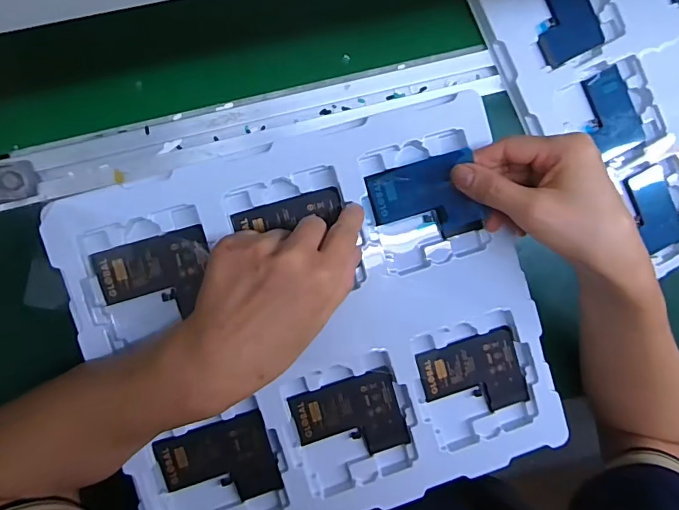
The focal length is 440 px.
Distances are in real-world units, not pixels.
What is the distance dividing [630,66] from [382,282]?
314mm

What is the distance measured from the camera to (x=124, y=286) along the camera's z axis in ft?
1.009

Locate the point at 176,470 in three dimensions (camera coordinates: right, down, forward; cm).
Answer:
(-11.6, 15.4, 31.6)

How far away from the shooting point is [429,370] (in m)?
0.337

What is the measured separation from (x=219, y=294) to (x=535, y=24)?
367mm

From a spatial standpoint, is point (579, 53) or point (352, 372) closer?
point (352, 372)

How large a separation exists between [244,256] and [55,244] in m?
0.145

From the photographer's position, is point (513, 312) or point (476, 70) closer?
point (513, 312)

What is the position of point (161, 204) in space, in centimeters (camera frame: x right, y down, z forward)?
(-12.3, -3.5, 30.6)

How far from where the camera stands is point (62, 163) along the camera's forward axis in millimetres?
364

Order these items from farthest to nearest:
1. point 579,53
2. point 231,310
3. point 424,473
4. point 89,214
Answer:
1. point 579,53
2. point 424,473
3. point 89,214
4. point 231,310

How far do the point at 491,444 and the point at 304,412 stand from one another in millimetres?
144

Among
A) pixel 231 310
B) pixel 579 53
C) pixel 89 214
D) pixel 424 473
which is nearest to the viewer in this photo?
pixel 231 310

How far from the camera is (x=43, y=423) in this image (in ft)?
0.903

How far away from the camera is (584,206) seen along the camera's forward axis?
10.37 inches

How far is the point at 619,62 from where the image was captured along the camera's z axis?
1.326ft

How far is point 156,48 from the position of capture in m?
0.473

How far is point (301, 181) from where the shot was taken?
0.318 meters

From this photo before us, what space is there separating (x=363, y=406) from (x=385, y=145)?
19.4 cm

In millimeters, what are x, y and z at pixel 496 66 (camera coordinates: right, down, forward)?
(142, -171, 401)

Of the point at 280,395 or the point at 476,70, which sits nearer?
the point at 280,395

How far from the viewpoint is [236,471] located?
322mm

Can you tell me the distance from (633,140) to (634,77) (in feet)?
0.186
